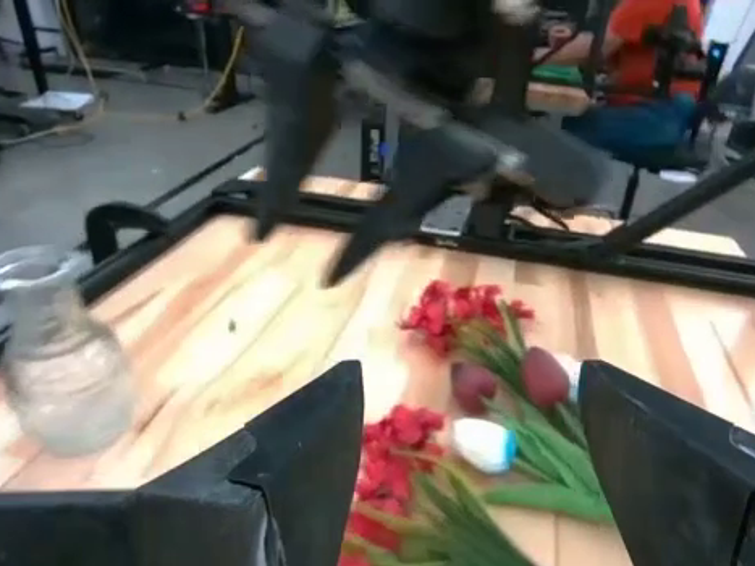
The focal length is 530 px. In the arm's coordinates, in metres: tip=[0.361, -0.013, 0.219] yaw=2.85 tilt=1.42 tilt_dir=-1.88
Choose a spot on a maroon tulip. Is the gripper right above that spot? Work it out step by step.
Maroon tulip: at (545, 380)
Where the gripper would land: below the picture
Gap right in the picture ~ 0.100 m
Gap up in the picture ~ 0.235 m
Picture right, in the arm's axes = (cos(yaw), sin(yaw)) = (cos(2.85), sin(2.85)) = (-0.958, 0.287)
Picture up, in the arm's axes = (-sin(yaw), cos(yaw)) = (-0.287, -0.958)
Move = gap right * picture right + gap up * picture up = 0.100 * (-0.958, 0.287) + 0.235 * (-0.287, -0.958) = (-0.163, -0.196) m
Target = tip + move = (0.361, -0.013) + (-0.163, -0.196) = (0.198, -0.209) m
Length of the move = sqrt((-0.163)**2 + (-0.196)**2) = 0.255 m
Lined up (within 0.02 m)? 0.255 >= 0.02, so no
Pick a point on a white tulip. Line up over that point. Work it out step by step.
White tulip: at (480, 439)
Where the gripper would land: below the picture
Gap right in the picture ~ 0.048 m
Gap up in the picture ~ 0.185 m
Picture right, in the arm's axes = (cos(yaw), sin(yaw)) = (cos(2.85), sin(2.85)) = (-0.958, 0.287)
Picture up, in the arm's axes = (-sin(yaw), cos(yaw)) = (-0.287, -0.958)
Move = gap right * picture right + gap up * picture up = 0.048 * (-0.958, 0.287) + 0.185 * (-0.287, -0.958) = (-0.099, -0.163) m
Target = tip + move = (0.361, -0.013) + (-0.099, -0.163) = (0.262, -0.176) m
Length of the move = sqrt((-0.099)**2 + (-0.163)**2) = 0.191 m
Lined up already (within 0.02 m)? 0.191 >= 0.02, so no
